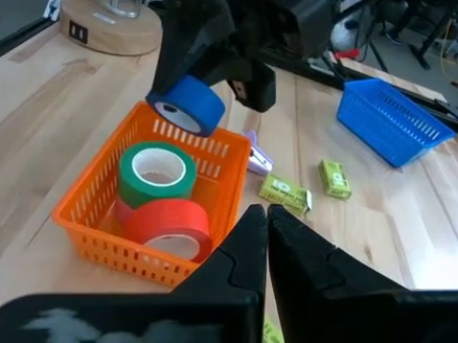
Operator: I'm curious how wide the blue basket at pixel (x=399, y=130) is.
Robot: 14.3 centimeters
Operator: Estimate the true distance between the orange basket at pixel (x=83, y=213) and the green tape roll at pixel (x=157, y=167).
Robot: 6.5 centimeters
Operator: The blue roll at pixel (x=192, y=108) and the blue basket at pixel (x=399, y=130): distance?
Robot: 32.3 centimeters
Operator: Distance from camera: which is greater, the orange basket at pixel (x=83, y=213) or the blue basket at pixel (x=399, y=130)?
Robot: The blue basket
